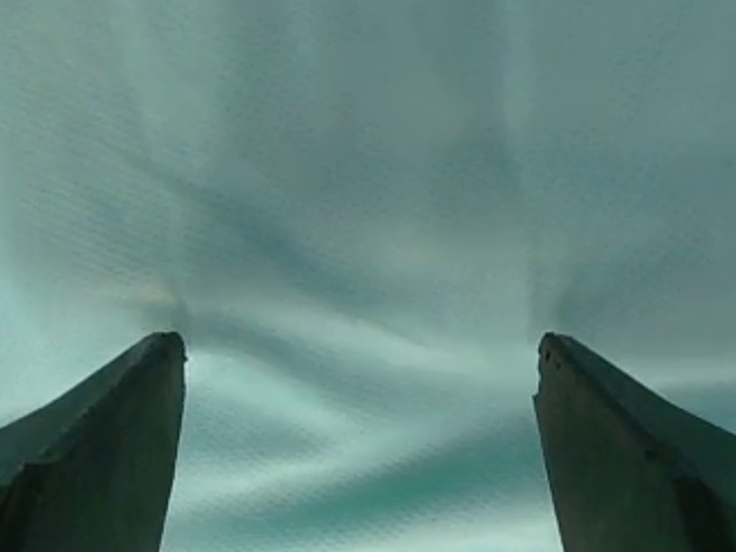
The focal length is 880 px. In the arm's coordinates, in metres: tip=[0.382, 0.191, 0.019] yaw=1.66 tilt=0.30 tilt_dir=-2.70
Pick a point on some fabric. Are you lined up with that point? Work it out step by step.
Fabric: at (364, 39)
Spot straight below the gripper: (361, 317)
Error right in the picture ≈ 0.002 m
Error up in the picture ≈ 0.052 m
Picture right, in the arm's axes = (cos(yaw), sin(yaw)) = (cos(1.66), sin(1.66)) = (-0.089, 0.996)
Picture up, in the arm's axes = (-sin(yaw), cos(yaw)) = (-0.996, -0.089)
Move = error right * picture right + error up * picture up = 0.002 * (-0.089, 0.996) + 0.052 * (-0.996, -0.089) = (-0.052, -0.003) m
Target = tip + move = (0.382, 0.191) + (-0.052, -0.003) = (0.330, 0.188) m
Length of the move = sqrt((-0.052)^2 + (-0.003)^2) = 0.052 m
Lined up (within 0.02 m)? 0.052 >= 0.02, so no
